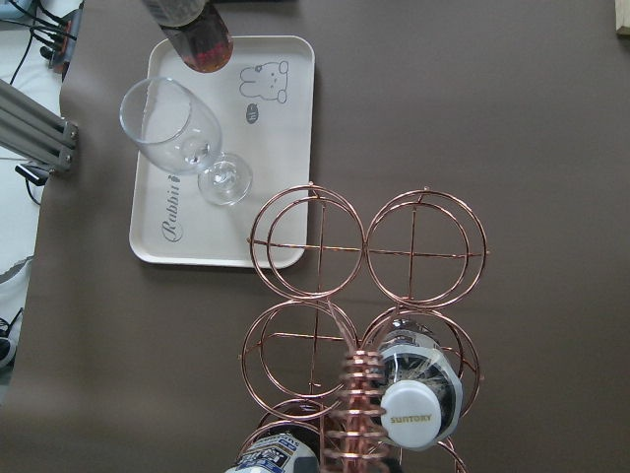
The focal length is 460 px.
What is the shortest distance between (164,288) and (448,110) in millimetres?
409

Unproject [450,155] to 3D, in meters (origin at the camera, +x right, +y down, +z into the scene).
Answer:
(0.163, -0.101, 0.553)

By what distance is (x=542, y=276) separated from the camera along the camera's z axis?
0.52m

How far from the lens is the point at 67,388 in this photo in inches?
21.70

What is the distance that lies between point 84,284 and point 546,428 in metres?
0.56

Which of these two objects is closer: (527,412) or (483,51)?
(527,412)

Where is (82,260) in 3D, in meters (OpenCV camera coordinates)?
(-0.296, 0.027, 0.581)

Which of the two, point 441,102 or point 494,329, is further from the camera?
point 441,102

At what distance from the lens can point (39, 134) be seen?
1.754 ft

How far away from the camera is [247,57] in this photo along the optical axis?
1.956 ft

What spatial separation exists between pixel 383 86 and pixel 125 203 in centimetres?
35.9

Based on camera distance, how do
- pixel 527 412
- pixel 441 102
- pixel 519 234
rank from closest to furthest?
pixel 527 412, pixel 519 234, pixel 441 102

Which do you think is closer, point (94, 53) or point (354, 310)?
point (354, 310)

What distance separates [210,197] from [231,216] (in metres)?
0.04

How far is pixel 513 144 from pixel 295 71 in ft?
0.93

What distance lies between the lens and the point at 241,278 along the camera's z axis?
21.64 inches

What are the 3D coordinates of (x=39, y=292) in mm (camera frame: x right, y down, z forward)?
(-349, 67, 578)

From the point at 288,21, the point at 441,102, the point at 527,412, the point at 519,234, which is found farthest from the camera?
the point at 288,21

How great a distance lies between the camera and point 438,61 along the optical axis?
22.73 inches

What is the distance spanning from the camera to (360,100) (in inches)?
22.93

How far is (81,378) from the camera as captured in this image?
552 mm

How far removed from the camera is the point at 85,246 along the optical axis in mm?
584

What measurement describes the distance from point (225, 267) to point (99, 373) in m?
0.20
